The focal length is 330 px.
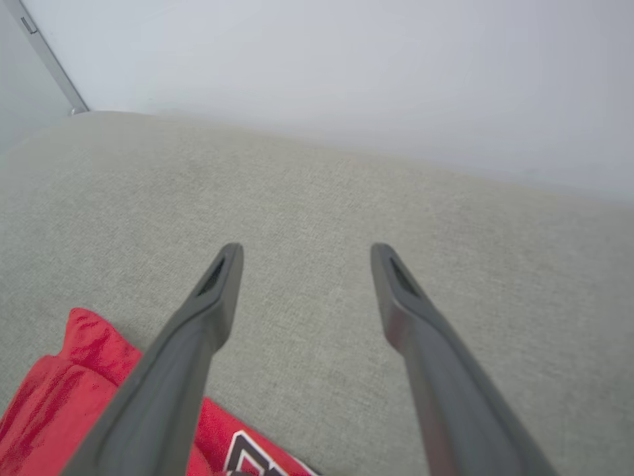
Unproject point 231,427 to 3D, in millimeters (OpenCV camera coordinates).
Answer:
(-53, 118, 198)

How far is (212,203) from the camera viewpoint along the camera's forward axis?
1.128ft

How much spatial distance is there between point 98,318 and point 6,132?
82.7cm

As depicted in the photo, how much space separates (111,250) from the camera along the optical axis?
0.306 metres

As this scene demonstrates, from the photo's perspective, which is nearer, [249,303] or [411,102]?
[249,303]

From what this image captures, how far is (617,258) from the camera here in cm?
28.0

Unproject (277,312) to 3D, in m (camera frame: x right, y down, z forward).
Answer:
(-0.031, 0.058, 0.253)

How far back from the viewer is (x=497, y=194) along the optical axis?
13.59 inches

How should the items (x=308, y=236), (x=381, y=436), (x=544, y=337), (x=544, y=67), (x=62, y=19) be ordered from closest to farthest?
1. (x=381, y=436)
2. (x=544, y=337)
3. (x=308, y=236)
4. (x=544, y=67)
5. (x=62, y=19)

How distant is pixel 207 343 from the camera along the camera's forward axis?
0.076 meters

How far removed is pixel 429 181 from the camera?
1.193 ft

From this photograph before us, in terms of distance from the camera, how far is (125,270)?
0.289 m

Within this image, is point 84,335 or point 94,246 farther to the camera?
point 94,246

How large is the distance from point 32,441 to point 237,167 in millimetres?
307

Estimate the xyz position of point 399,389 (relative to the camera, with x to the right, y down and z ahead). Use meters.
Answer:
(0.053, 0.098, 0.212)

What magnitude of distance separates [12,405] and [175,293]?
0.401 ft

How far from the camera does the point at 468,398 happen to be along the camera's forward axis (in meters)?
0.063

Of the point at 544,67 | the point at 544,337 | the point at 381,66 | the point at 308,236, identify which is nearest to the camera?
the point at 544,337

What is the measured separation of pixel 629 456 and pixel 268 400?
216 millimetres

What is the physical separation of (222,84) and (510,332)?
2.021 feet

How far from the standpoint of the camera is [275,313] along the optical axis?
253 mm

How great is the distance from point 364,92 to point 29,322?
1.679ft

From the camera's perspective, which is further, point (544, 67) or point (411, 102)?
point (411, 102)
